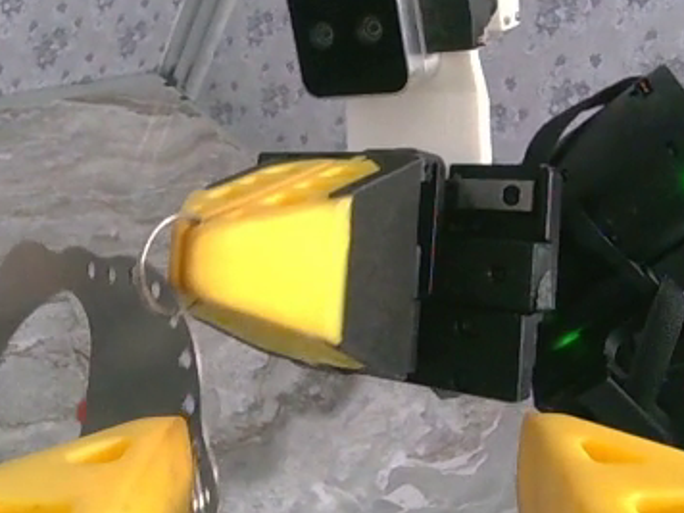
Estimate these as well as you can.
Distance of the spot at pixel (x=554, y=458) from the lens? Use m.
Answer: 0.080 m or so.
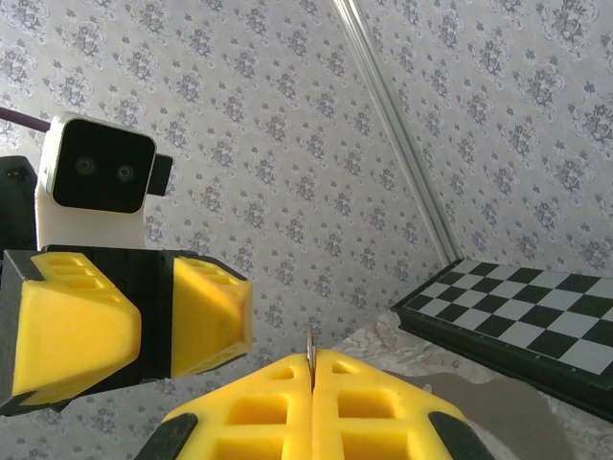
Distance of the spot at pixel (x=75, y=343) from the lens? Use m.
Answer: 0.111 m or so.
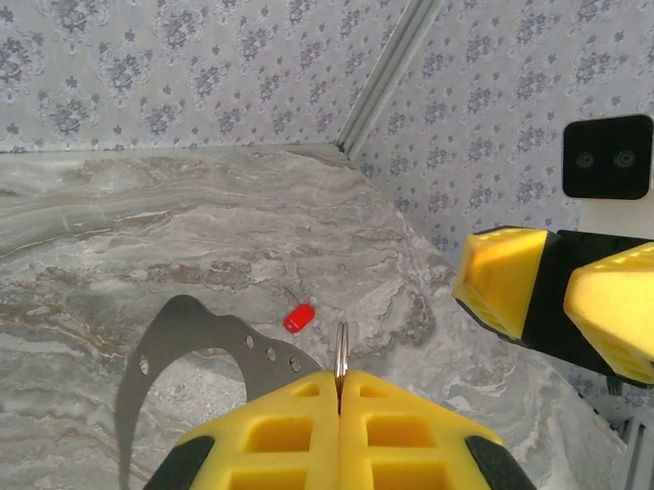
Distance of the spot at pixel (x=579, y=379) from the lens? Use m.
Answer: 0.668 m or so.
